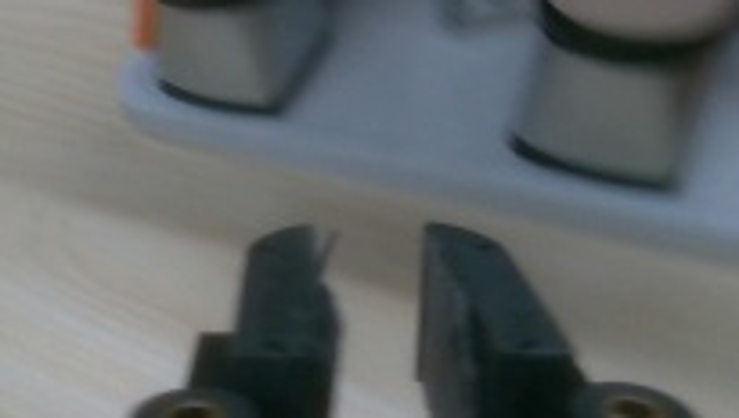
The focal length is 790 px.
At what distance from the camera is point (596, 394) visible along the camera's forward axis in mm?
75

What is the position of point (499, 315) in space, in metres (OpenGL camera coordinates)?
(0.013, -0.011, -0.083)

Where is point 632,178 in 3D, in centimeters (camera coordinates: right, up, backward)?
(7.5, 0.9, -23.2)

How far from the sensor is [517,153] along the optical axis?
0.245 metres

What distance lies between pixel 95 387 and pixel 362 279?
84 millimetres

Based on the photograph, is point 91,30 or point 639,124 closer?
point 639,124

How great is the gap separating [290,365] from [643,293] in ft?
0.560

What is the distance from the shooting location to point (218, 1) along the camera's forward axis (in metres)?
0.236

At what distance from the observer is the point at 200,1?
0.236 metres

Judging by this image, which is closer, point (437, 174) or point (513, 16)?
point (437, 174)

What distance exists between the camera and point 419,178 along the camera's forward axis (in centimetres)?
25.0

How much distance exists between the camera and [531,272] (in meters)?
0.231

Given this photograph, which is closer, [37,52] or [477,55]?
[477,55]

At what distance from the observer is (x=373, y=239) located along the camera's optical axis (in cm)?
24.4

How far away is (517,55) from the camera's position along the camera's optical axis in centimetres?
27.7

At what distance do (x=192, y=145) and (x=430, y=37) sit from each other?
0.309 feet

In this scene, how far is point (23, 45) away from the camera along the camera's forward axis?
328mm

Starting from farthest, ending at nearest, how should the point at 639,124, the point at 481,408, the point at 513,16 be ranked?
the point at 513,16
the point at 639,124
the point at 481,408

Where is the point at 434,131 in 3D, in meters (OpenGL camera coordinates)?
(0.020, 0.025, -0.256)

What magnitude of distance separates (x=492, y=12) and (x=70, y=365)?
192 mm

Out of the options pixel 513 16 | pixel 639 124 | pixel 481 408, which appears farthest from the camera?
pixel 513 16

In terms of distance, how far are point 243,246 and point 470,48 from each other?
0.353 ft

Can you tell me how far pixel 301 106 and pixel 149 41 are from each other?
2.78 inches
